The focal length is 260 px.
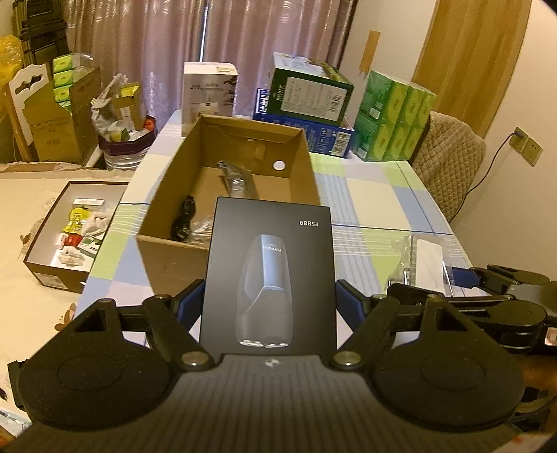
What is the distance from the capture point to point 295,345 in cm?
12.7

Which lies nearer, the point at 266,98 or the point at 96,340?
the point at 96,340

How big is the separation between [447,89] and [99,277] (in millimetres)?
1146

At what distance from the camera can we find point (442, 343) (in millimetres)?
57

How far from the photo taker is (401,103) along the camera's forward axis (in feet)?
2.026

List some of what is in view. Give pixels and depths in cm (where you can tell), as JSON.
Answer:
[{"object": "black cable", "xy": [182, 223]}, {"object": "quilted chair", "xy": [449, 163], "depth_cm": 87.6}, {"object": "open cardboard box", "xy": [174, 258], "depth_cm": 26.4}, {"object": "black shaver box", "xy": [269, 279], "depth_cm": 14.2}]

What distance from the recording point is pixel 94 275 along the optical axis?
33.0 cm

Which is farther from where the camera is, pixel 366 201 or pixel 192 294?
pixel 366 201

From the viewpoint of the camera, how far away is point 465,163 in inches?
34.34

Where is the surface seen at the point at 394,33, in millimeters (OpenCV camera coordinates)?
(493, -754, 761)

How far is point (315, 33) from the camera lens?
4.011ft

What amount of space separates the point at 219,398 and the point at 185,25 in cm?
169.3

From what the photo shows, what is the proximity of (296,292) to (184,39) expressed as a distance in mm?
1645

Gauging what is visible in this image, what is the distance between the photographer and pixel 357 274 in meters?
0.433

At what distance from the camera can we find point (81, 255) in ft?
1.975

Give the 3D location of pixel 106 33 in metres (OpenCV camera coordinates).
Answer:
(-1.046, -1.186, 1.060)

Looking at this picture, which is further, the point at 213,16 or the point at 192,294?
the point at 213,16

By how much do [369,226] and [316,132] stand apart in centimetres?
29.1
